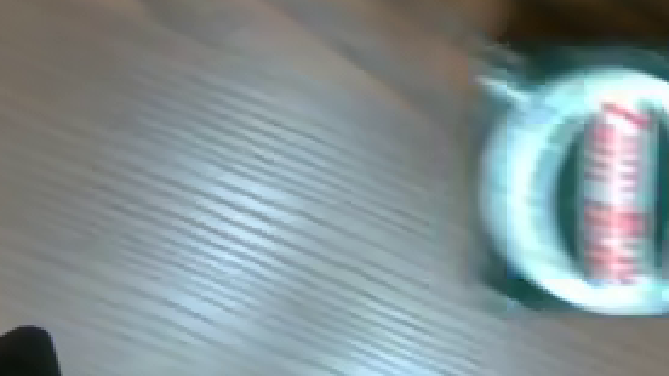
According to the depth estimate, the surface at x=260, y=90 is 204 millimeters from the camera.
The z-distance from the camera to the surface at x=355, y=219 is 212 millimeters.
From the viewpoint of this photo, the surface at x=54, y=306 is 233 millimeters away.
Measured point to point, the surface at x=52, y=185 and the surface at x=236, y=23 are 68 millimeters apart.
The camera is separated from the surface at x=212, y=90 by 206 millimeters.
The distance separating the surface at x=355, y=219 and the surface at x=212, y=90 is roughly 50 millimeters.
